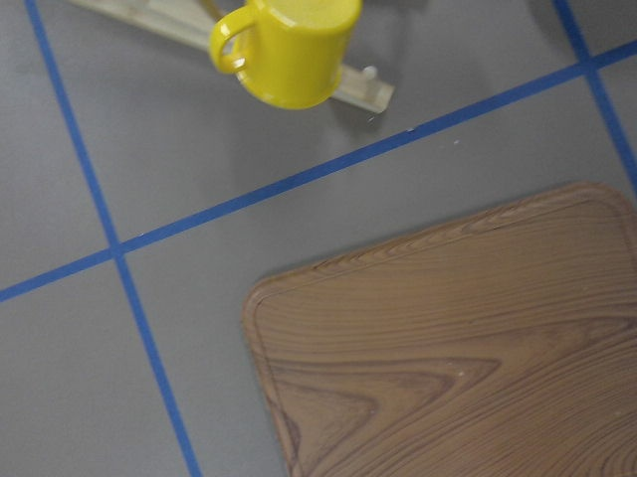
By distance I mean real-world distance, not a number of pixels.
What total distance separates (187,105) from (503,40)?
0.256m

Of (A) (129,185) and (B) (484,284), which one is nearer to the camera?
(B) (484,284)

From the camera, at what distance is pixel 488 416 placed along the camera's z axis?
33.9 centimetres

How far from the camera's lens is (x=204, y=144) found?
0.384 meters

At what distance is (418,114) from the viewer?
14.22 inches

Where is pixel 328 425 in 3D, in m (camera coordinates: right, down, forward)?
(0.008, 0.143, 0.355)

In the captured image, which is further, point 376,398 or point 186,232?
point 186,232

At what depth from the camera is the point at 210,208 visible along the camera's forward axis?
385mm

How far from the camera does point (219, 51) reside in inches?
10.59

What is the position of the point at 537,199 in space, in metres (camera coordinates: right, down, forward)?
(0.164, -0.031, 0.346)

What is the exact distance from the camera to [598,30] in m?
0.343

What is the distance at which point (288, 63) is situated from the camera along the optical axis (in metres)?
0.265

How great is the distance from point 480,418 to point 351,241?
6.39 inches

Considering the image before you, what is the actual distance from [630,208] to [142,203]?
38.3 centimetres

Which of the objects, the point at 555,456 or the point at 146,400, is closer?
the point at 555,456

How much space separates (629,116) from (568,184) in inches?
2.58

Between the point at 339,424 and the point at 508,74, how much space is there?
0.298 metres

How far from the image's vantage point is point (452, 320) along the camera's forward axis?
34.3 cm

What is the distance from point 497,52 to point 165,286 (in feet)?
1.066

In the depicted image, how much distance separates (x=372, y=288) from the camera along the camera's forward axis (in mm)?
351

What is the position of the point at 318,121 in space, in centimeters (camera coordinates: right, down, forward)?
(0.0, -9.6, 37.1)
